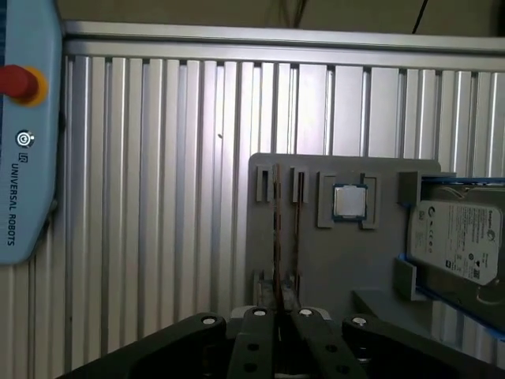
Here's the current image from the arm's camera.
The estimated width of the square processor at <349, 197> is 34 millimetres.
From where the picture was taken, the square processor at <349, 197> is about 319 millimetres away.
